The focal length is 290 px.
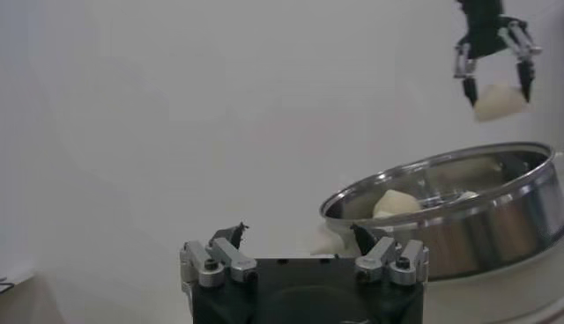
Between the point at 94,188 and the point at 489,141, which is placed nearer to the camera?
the point at 94,188

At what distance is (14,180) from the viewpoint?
630 mm

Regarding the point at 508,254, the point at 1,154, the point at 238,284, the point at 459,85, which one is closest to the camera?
the point at 238,284

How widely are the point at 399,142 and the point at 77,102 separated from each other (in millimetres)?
756

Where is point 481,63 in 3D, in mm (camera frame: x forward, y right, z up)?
(737, 509, 256)

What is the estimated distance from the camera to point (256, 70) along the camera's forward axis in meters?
0.68

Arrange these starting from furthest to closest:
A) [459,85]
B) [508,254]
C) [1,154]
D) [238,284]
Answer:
1. [459,85]
2. [1,154]
3. [508,254]
4. [238,284]

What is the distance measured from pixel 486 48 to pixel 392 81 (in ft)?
0.94

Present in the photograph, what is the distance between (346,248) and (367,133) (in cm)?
42.9

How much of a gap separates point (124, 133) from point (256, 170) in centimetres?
31.0

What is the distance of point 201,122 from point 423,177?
479mm

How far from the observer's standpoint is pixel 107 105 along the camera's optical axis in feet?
2.11

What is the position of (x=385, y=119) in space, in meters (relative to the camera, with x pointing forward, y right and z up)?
(0.717, 0.253, 0.109)

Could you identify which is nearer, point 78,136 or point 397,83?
point 78,136

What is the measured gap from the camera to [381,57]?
709 millimetres

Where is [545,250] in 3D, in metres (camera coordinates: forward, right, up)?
(0.265, 0.241, -0.080)

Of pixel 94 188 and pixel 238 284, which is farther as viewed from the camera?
pixel 94 188

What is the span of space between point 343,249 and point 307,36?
52.8 cm

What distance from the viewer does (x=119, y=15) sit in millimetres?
636

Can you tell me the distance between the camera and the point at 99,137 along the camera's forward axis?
645mm

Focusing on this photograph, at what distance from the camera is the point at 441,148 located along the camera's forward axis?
2.409ft

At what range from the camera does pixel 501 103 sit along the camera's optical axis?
16.52 inches

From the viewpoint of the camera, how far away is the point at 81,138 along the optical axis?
0.64m
